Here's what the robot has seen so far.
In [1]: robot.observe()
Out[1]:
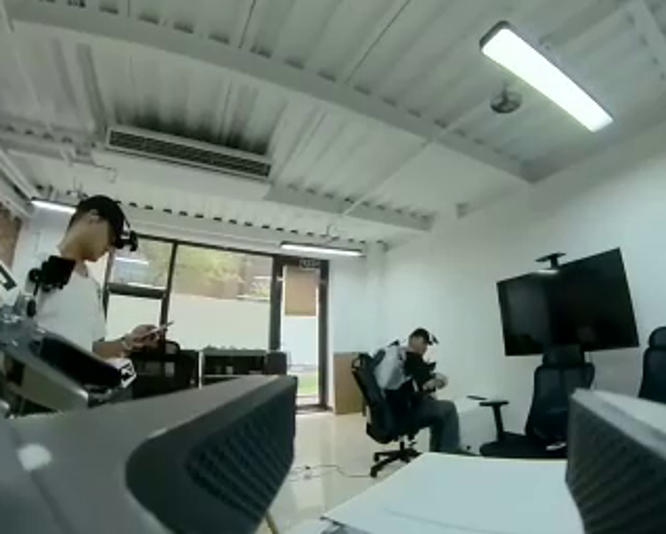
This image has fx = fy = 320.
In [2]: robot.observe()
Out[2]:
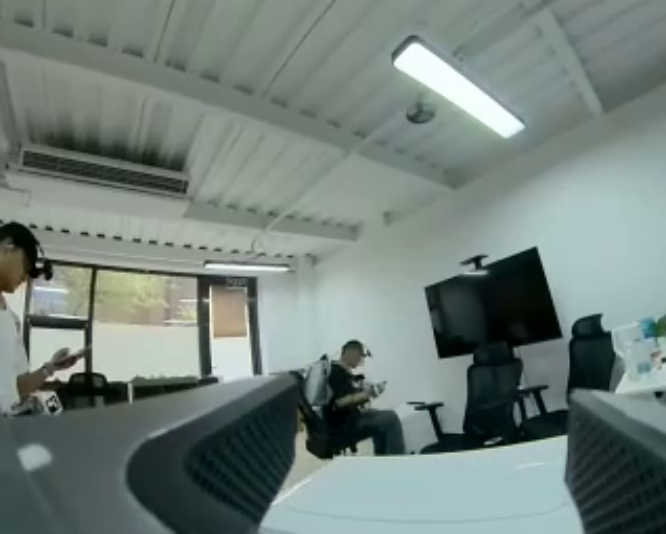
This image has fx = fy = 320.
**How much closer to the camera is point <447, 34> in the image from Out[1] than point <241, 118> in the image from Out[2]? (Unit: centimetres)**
64 centimeters

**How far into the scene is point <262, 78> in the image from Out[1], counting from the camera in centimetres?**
about 219 centimeters

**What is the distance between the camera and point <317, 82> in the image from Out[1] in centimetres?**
about 233 centimeters

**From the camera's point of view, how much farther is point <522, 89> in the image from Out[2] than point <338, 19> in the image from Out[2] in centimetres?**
about 34 centimeters

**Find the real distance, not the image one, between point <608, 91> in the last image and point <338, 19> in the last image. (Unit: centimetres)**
about 259 centimeters

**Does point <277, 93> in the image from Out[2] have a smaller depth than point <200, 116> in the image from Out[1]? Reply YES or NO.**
YES

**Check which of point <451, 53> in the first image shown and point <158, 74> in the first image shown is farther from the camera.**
point <158, 74> in the first image shown

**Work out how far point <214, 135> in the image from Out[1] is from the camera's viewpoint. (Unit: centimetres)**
about 324 centimeters

